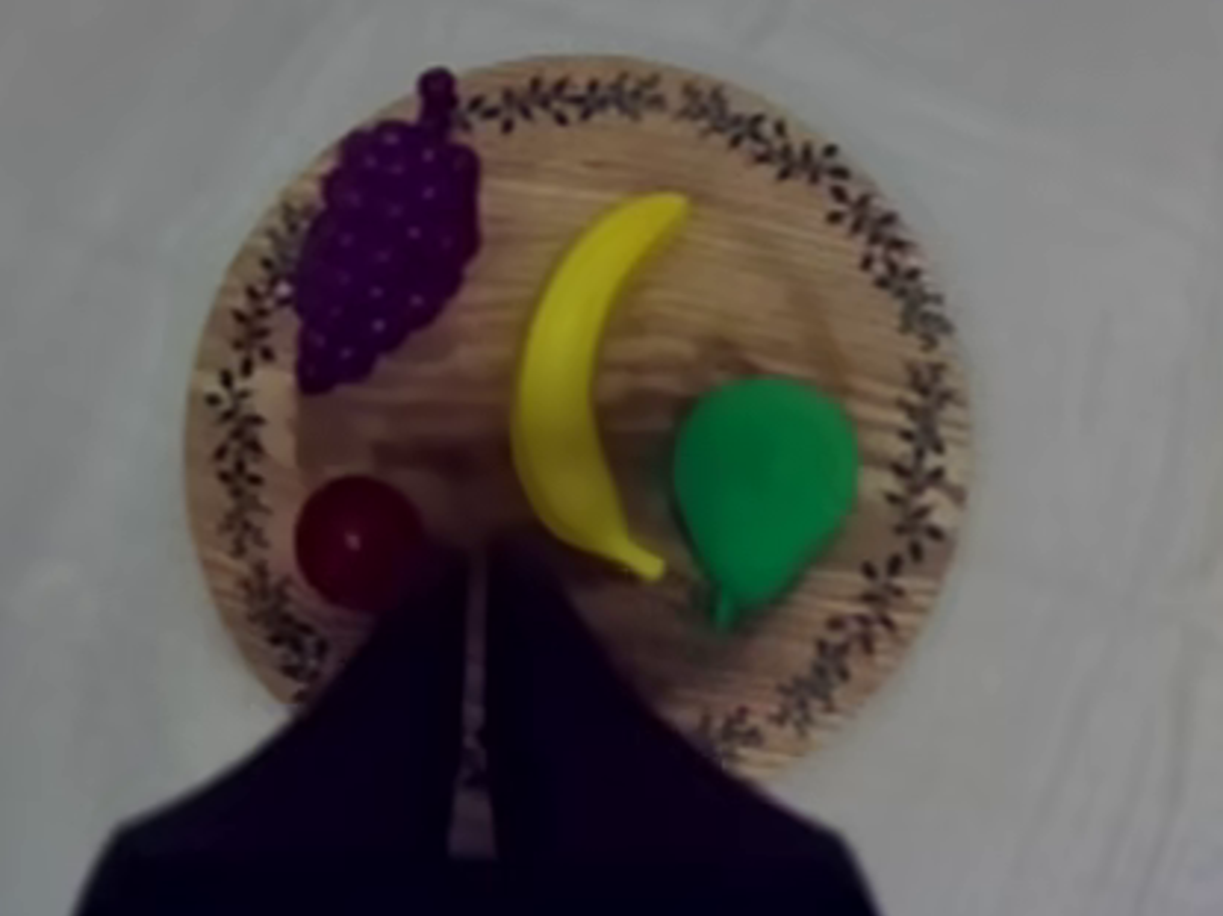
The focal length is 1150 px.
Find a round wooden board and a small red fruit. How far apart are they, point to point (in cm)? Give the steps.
Round wooden board: pixel (785, 293), depth ≈ 44.1 cm
Small red fruit: pixel (358, 528), depth ≈ 40.4 cm
Offset across the image ≈ 18.3 cm
Depth offset = 44.1 - 40.4 = 3.7 cm
Total distance = √(offset across the image² + depth offset²) = √(18.3² + 3.7²) = 18.7 cm
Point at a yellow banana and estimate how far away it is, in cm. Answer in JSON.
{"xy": [558, 443], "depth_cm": 41.0}
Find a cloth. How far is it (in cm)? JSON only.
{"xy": [7, 36], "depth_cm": 51.1}
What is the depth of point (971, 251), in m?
0.44
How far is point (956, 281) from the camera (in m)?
0.44
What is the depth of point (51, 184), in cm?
48.9
